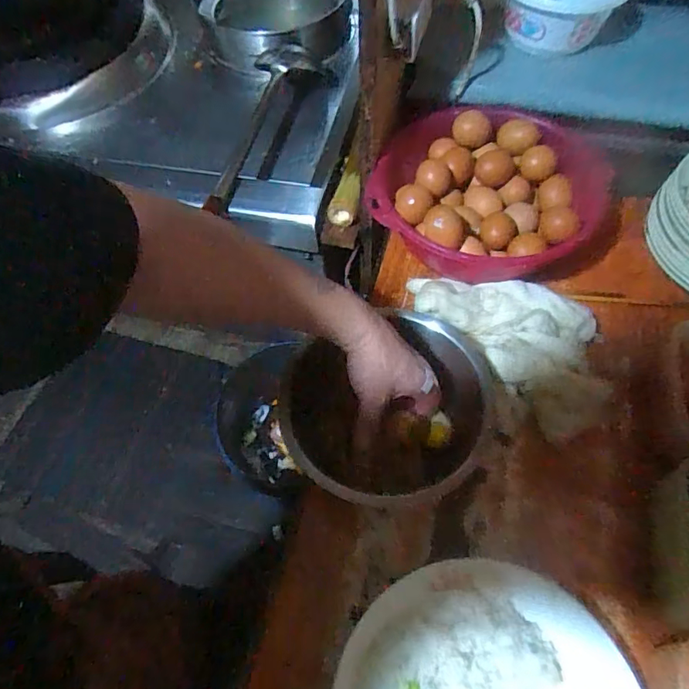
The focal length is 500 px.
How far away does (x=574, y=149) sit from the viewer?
2.025 ft

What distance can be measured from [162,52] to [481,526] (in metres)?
1.13

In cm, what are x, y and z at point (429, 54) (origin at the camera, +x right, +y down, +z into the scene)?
(13.8, -47.3, 82.0)

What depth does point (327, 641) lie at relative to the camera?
450 millimetres

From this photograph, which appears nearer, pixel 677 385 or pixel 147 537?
pixel 147 537

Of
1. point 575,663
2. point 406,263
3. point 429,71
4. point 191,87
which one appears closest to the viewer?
point 575,663

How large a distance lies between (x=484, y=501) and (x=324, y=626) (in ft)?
0.64

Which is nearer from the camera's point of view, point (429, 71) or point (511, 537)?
point (511, 537)

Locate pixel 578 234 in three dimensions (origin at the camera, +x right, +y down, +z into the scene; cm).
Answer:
(26.0, -12.3, 56.0)

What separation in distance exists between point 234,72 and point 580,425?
90.3cm

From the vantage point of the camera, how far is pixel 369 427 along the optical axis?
1.699 ft

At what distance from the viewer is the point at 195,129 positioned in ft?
3.38

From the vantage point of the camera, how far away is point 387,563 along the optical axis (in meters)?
0.48

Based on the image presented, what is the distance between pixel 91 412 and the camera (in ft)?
1.38

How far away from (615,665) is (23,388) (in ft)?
1.75

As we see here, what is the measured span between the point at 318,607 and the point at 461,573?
0.14 metres

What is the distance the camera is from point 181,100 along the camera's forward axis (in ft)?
3.35

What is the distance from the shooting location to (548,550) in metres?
0.49

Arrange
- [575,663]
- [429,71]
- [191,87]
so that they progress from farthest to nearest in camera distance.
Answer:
[191,87], [429,71], [575,663]

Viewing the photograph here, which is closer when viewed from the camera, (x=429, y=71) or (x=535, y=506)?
(x=535, y=506)

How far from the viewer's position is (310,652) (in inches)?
17.60

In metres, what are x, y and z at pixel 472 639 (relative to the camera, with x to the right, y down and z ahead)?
(0.106, 0.244, 0.415)

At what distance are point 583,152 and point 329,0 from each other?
2.611 feet
